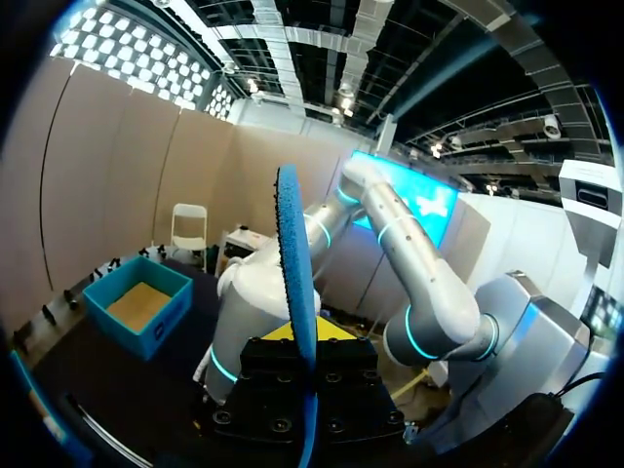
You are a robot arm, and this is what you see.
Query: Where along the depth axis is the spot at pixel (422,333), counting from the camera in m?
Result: Its depth is about 0.27 m.
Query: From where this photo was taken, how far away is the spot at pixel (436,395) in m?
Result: Roughly 1.36 m.
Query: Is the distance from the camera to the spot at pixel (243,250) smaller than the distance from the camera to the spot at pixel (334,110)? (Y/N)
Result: Y
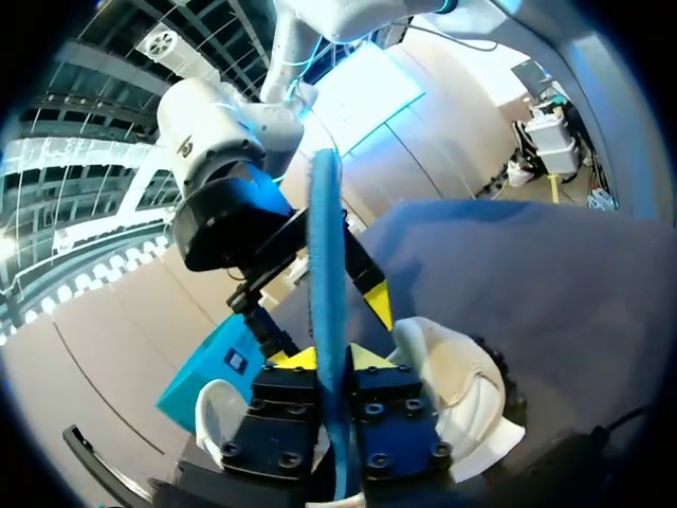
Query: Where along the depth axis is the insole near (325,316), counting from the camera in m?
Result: Its depth is about 0.07 m.
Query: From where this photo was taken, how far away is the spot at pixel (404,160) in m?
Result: Roughly 1.91 m.
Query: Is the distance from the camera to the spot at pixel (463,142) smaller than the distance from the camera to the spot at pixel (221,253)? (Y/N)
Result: N
